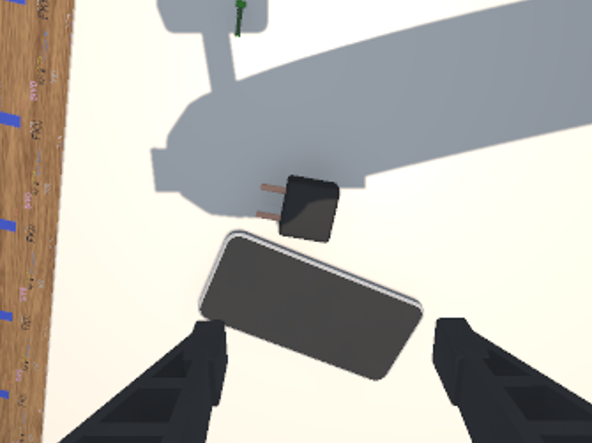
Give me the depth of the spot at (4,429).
53.0 inches
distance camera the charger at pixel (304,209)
11.1 inches
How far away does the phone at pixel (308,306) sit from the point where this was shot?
12.6 inches
